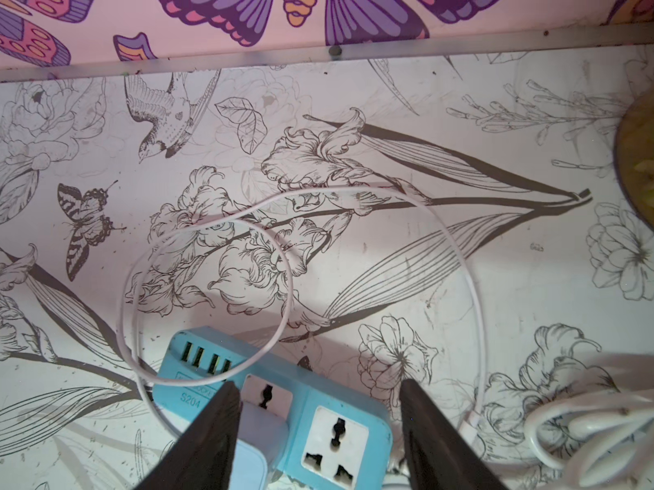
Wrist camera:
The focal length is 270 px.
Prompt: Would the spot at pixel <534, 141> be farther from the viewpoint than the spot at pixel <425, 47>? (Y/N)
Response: N

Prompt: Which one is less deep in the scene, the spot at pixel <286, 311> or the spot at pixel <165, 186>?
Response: spot at pixel <286, 311>

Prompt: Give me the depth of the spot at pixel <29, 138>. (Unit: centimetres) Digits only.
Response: 28.6

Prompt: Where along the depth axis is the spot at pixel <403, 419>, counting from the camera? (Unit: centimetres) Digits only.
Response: 9.5

